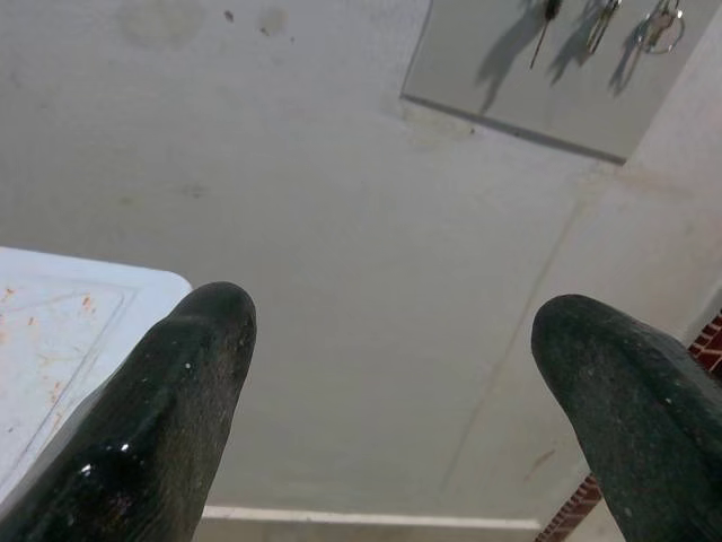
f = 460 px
Prompt: Range to point (408, 524) (m)?
Response: 0.925

Prompt: Range to point (641, 77) (m)?
Response: 0.515

Prompt: From the camera's viewpoint, is point (143, 40) closer in than point (689, 103)?
Response: yes

Prompt: How far does point (478, 479) sit from point (143, 40) (m)?
Response: 0.892

Prompt: camera to point (478, 479) distance pls
(in m)
Response: 0.898

Prompt: What's the z-distance of point (279, 207) from the camera (m)?
Response: 0.550

Prompt: So how far away from us is point (704, 28) in this picture (m)?
Response: 0.497

Prompt: Could you work out the distance between point (641, 77) and point (689, 103) (m)?
Response: 0.081

